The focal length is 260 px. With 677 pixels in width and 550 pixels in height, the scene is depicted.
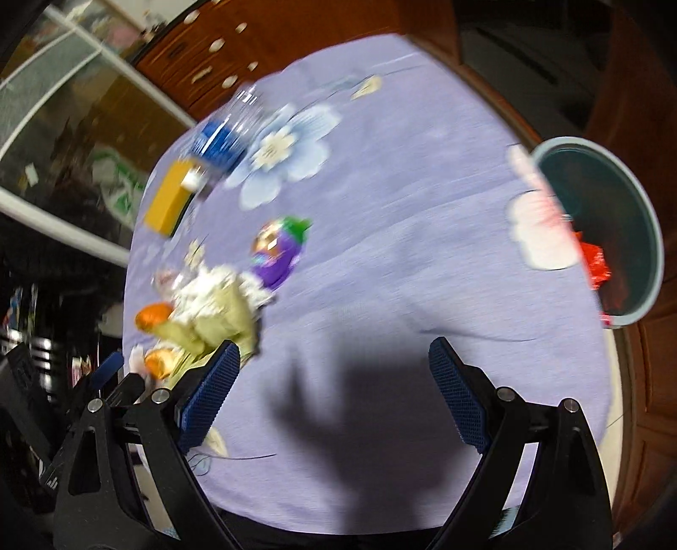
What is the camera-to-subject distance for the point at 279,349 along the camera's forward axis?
204 mm

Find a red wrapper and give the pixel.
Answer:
[595, 263]

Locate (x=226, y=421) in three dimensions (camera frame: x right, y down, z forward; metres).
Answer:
(-0.103, 0.142, 0.204)

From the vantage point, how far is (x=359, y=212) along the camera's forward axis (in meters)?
0.21

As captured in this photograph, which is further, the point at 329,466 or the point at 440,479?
the point at 329,466

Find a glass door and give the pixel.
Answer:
[62, 123]

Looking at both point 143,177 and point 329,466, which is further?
point 143,177

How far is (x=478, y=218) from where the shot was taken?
171 mm

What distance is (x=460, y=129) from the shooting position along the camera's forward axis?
196 mm

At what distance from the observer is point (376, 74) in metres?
0.26

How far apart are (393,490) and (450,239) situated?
0.19 meters

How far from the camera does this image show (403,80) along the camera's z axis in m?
0.24

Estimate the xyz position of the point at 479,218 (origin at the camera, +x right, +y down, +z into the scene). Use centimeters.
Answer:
(10.8, -4.0, 17.0)

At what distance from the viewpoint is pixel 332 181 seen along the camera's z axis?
23.3 cm

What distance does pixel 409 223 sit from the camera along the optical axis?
19.1 cm

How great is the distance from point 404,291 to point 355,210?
8.0cm

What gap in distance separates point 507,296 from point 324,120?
0.852 feet

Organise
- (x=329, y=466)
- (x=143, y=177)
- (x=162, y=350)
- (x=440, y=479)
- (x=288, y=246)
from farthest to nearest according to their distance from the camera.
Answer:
(x=143, y=177)
(x=162, y=350)
(x=288, y=246)
(x=329, y=466)
(x=440, y=479)

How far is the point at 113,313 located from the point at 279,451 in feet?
6.29
